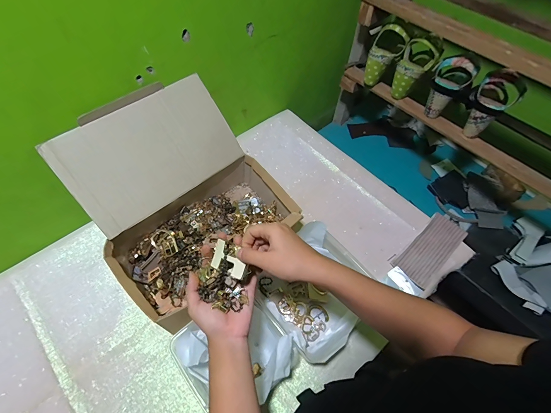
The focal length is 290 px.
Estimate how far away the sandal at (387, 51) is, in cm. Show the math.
Endpoints: (400, 24), (366, 87)
Real size ≈ 18.4 cm
Size in the image = √((400 - 366)² + (87 - 24)²) = 72 px
Depth = focal length × real size / size in the image = 290 × 18.4 / 72 = 74.1 cm
